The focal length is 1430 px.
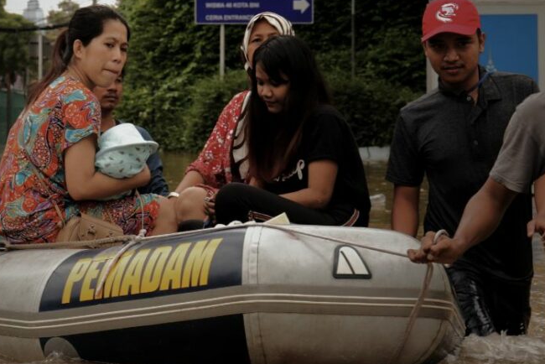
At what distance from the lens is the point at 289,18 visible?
27.4m

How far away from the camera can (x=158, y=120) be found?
30.8 metres

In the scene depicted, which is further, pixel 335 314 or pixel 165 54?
pixel 165 54

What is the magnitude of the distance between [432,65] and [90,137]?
4.73ft

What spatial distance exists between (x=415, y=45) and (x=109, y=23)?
79.5 feet

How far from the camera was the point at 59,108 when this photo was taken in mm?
5896

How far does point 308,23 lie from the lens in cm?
2718

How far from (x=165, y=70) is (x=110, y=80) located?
25872 millimetres

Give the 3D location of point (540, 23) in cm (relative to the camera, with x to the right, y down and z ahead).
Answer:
(315, -188, 1692)

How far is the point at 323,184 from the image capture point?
236 inches

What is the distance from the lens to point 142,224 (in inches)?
249

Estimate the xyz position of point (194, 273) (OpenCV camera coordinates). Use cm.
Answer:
(-30, 35, 548)

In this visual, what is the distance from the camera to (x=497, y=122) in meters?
5.78

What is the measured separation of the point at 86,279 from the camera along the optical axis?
5.80 m

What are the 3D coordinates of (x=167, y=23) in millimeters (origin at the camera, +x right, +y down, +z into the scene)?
(-2354, -3557, 31742)

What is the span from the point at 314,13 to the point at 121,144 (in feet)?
81.9

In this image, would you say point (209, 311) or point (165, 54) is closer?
point (209, 311)

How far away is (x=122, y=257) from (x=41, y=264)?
51 cm

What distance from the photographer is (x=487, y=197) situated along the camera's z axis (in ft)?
16.3

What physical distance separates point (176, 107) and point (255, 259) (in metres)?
25.4
